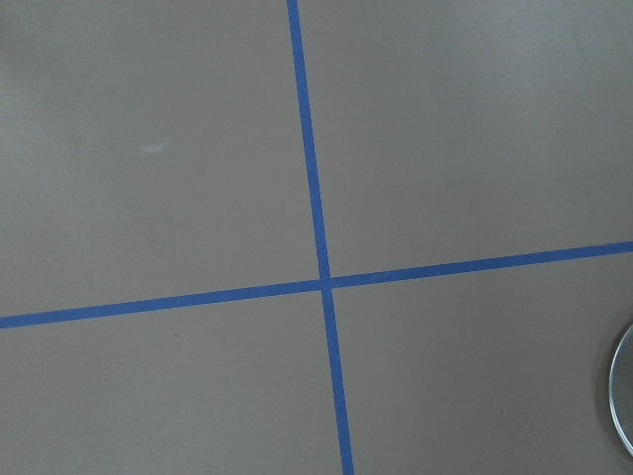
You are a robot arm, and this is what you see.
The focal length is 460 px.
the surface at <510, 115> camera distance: 0.44 meters.
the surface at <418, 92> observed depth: 0.44 meters.
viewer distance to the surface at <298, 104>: 0.43 meters.
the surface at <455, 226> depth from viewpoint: 0.43 meters.
